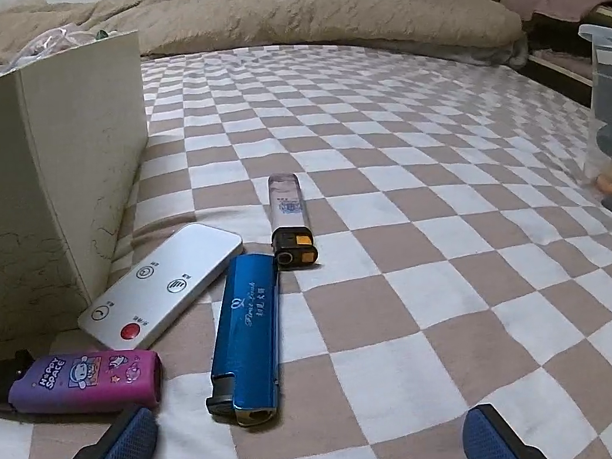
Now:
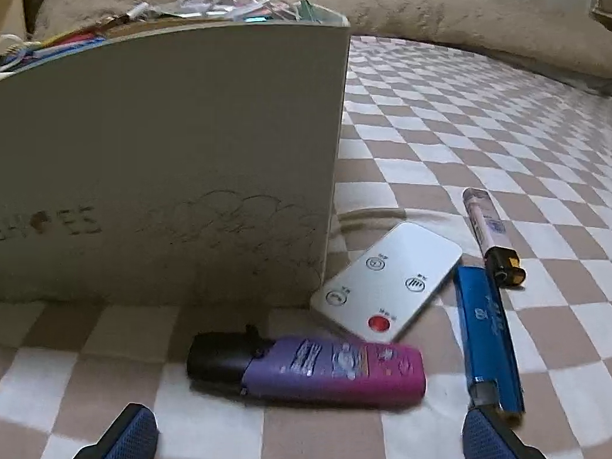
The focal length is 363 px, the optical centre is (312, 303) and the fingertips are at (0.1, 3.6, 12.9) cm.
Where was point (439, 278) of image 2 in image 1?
[205, 274]
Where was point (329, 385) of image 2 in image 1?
[67, 397]
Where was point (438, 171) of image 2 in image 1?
[253, 166]
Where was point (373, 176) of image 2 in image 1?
[180, 186]
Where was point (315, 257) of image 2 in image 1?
[68, 279]
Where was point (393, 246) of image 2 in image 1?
[168, 251]
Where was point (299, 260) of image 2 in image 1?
[57, 284]
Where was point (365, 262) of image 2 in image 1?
[136, 272]
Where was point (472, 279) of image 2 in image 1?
[241, 268]
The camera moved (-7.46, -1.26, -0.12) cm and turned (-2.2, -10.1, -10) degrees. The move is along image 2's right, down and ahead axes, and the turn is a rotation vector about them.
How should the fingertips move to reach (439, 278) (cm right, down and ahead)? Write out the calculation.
In image 1: (205, 274)
Lens distortion: small
With the camera's turn undone = (205, 274) rotated by (2.2, 10.1, 10) degrees = (279, 249)
Shift in x = 279 - 439 = -160 px
Pixels from centre = 279 - 312 = -33 px
Depth = (focal length × move right - pixels from centre × move ahead) / shift = (363 × (-7.46) - (-33) × (-0.12)) / (-160) = (-2707.98 - 3.96) / (-160) = -2711.94 / (-160) = 16.9 cm
Right of the camera ≈ 6.2 cm
Down from the camera ≈ -1.2 cm
Offset = (right, down, depth) - fingertips = (6.2, -1.2, 16.9) - (0.1, 3.6, 12.9) = (6.1, -4.8, 4.0) cm
Is that point where the fingertips would close? no
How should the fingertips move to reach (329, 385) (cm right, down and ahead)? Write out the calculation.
In image 1: (67, 397)
Lens distortion: too large to triangulate
Depth by eye ≈ 11.6 cm
Right of the camera = (x - centre x) × depth / focal length = (329 - 312) × 11.6 / 363 = 0.5 cm
Down from the camera = (y - centre y) × depth / focal length = (385 - 303) × 11.6 / 363 = 2.6 cm
Offset = (right, down, depth) - fingertips = (0.5, 2.6, 11.6) - (0.1, 3.6, 12.9) = (0.4, -1.0, -1.3) cm
Is that point where the fingertips would close? maybe
